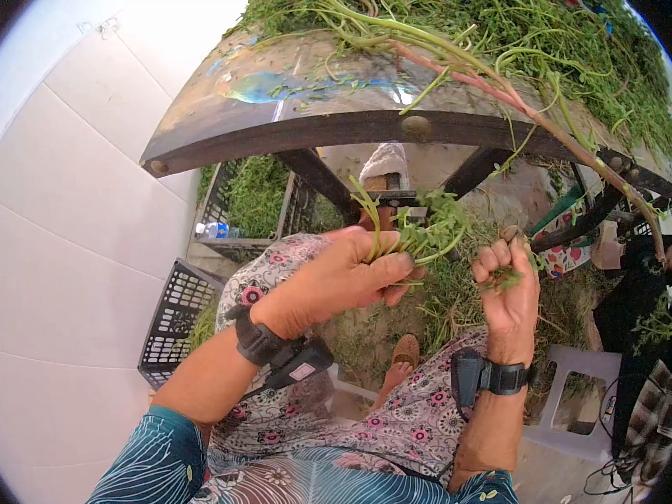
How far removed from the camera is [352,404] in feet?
2.568

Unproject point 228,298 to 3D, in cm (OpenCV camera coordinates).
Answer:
(-11.5, 4.9, 25.6)

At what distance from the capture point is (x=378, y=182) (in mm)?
582

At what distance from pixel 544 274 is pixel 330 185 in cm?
91.3

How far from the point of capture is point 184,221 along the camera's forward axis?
1.141 meters

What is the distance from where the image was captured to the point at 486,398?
225mm

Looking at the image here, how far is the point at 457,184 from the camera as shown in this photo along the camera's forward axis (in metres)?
0.441

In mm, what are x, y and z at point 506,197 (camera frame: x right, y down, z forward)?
(744, -242, 933)

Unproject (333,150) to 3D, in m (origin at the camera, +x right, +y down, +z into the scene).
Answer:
(-0.009, -0.473, 1.142)

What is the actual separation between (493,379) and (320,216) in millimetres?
872

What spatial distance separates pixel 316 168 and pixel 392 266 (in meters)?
0.291

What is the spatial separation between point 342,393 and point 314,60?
2.995 ft

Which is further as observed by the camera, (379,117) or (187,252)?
(187,252)

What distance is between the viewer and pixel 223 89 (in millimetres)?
287

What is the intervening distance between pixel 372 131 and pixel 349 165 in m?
0.936

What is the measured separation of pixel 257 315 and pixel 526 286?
0.258m

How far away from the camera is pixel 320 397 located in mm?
326

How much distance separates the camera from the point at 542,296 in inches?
29.48

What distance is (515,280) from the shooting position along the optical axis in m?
0.216
